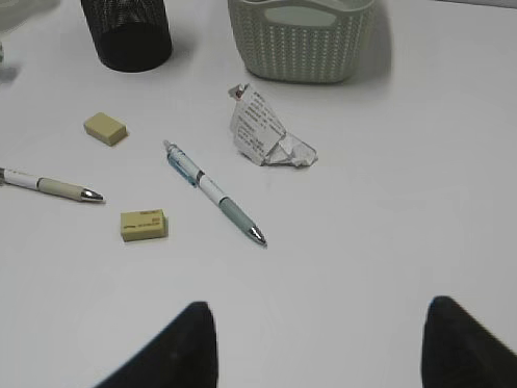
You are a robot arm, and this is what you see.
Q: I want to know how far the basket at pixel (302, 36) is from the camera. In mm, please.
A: 482 mm
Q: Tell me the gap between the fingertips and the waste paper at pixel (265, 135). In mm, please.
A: 351 mm
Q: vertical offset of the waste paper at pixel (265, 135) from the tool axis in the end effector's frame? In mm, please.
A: 37 mm down
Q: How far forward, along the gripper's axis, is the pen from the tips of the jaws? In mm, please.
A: 305 mm
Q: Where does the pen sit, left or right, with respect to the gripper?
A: left
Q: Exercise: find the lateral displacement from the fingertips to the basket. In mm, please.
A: 12 mm left
